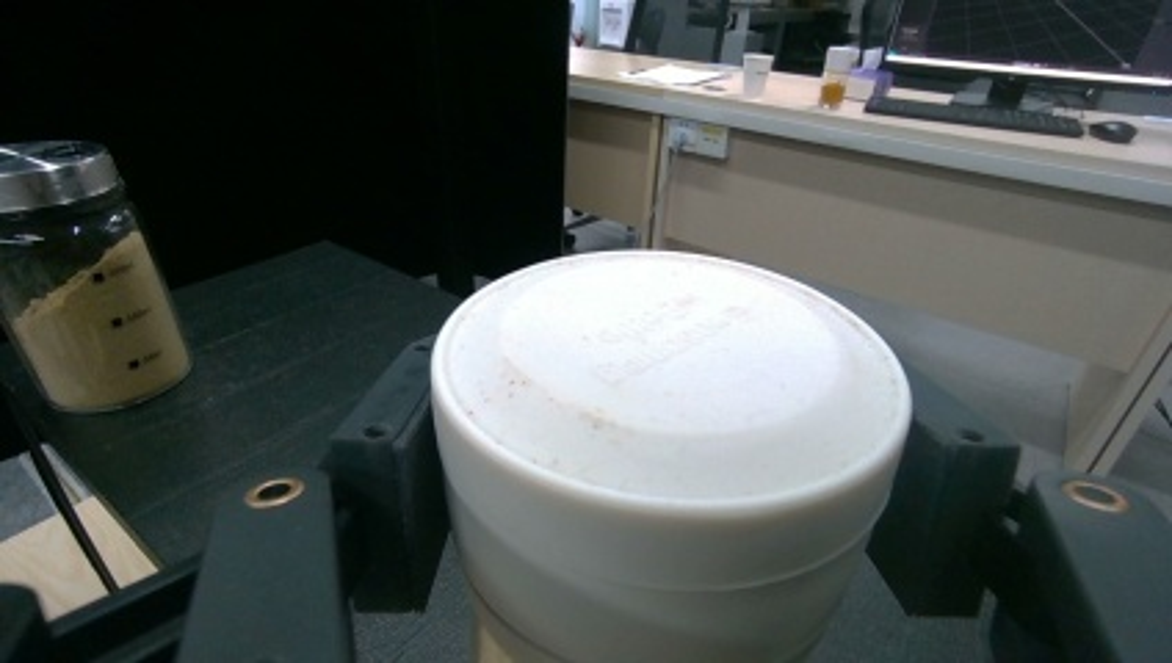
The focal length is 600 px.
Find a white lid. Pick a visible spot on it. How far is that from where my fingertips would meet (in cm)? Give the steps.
Where the fingertips would meet: pixel (633, 366), depth ≈ 11.2 cm
White lid: pixel (673, 366), depth ≈ 7.5 cm
Ahead = object depth − fingertip depth = 7.5 − 11.2 = -3.7 cm
Right of the fingertips ≈ 0.2 cm
Down from the fingertips ≈ -0.2 cm
Distance = √(ahead² + right² + down²) = √((-3.7)² + 0.2² + (-0.2)²) = 3.7 cm
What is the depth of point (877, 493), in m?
0.066
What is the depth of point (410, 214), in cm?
154.0
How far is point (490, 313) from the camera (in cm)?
8.6
